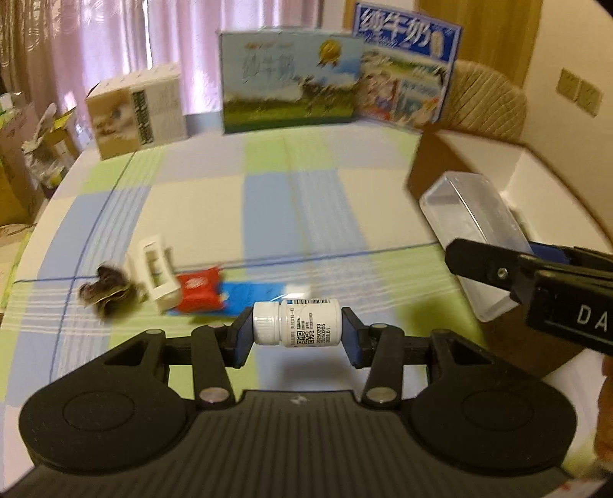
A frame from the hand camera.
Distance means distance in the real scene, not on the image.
Query: dist point x=254, y=48 to point x=464, y=118?
Result: 599 mm
Query: Between point x=464, y=118 and point x=199, y=109, which is further from where the shot was taken?
Result: Point x=199, y=109
Query: Point x=254, y=48 is how far from the camera?
Result: 404 mm
Query: Which is the more distant of point x=389, y=109 and point x=107, y=81?
Result: Point x=389, y=109
Query: Point x=305, y=351 and point x=325, y=9: how much farther off is the second one?
Result: 767 mm
